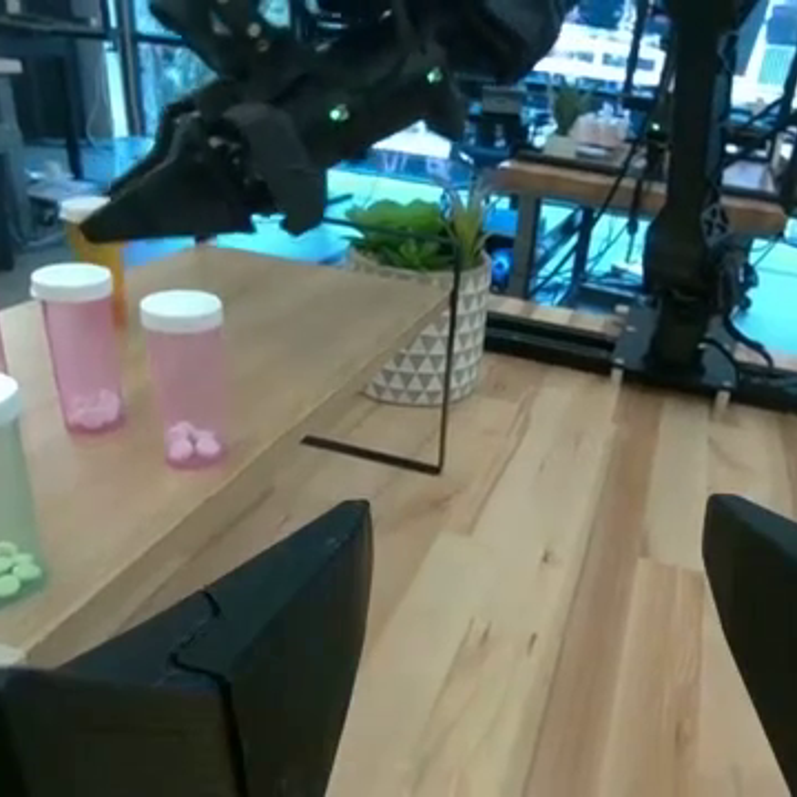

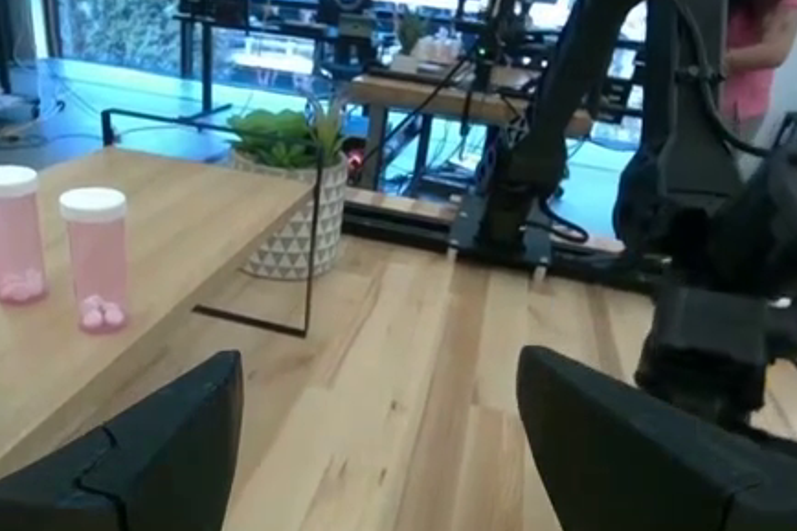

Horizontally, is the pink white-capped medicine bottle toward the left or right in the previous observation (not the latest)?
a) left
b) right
a) left
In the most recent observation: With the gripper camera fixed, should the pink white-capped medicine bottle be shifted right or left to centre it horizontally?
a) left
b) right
b) right
